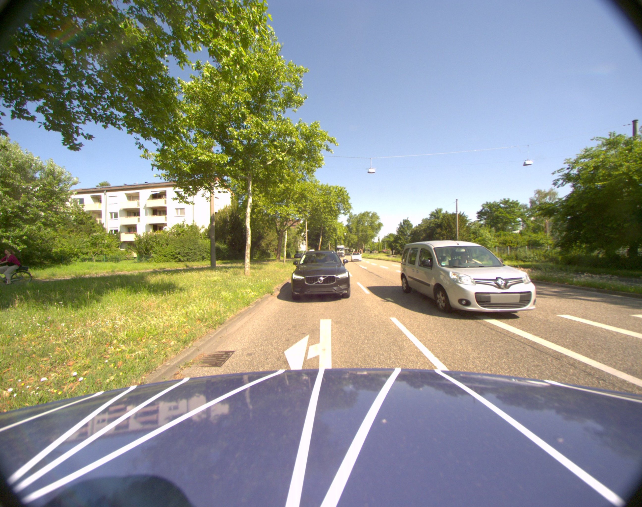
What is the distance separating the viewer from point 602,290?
23.6 ft

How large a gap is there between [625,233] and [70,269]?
3728 cm

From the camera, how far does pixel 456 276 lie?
208 inches

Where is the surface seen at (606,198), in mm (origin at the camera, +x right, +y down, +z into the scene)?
(17606, -3557, 13967)

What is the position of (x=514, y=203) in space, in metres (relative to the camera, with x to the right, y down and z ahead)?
(40.24, -11.08, 47.30)

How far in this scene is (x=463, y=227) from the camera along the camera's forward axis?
143ft

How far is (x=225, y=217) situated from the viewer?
120 ft

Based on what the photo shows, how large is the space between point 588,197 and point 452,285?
16.9 meters

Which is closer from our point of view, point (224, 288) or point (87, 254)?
point (224, 288)

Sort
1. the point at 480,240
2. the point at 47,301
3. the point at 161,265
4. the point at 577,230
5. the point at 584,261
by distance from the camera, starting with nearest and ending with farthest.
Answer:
the point at 47,301 < the point at 577,230 < the point at 584,261 < the point at 161,265 < the point at 480,240

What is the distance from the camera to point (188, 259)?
91.1ft

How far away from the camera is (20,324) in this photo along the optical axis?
16.1ft

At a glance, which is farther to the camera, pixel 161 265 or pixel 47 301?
pixel 161 265

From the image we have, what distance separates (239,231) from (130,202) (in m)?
19.9

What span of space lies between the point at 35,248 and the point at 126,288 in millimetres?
18601

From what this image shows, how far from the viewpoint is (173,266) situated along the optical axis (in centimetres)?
2270

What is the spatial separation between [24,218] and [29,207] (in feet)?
5.53

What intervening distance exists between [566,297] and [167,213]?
149ft

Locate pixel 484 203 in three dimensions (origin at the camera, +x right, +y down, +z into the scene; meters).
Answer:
(37.61, -12.26, 52.31)

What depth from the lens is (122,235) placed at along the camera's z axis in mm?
38202

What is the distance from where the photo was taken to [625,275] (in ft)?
43.1

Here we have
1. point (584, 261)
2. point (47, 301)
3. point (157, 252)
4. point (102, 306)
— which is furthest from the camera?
point (157, 252)

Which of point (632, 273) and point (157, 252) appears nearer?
point (632, 273)
